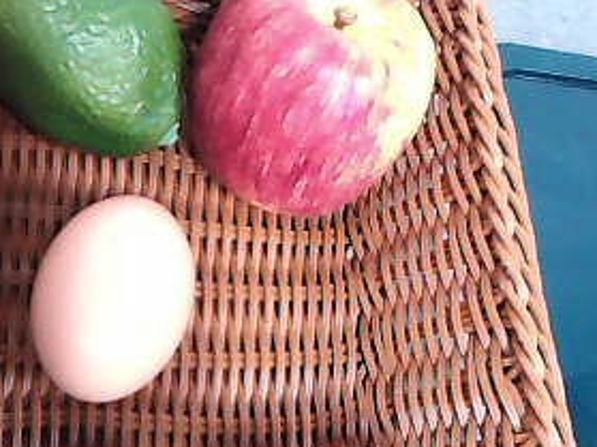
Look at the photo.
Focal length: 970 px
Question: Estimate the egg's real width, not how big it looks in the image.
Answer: 1.7 inches

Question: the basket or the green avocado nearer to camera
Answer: The green avocado

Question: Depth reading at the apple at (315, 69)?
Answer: 10.6 inches

